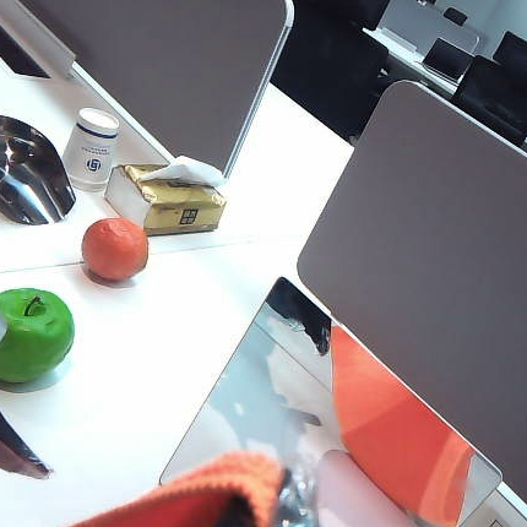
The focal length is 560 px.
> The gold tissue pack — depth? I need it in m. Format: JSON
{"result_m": 0.772}
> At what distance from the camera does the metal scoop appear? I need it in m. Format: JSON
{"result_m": 0.710}
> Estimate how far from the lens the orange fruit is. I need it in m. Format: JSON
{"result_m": 0.626}
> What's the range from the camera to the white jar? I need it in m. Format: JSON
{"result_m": 0.774}
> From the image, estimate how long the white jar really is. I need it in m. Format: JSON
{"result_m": 0.113}
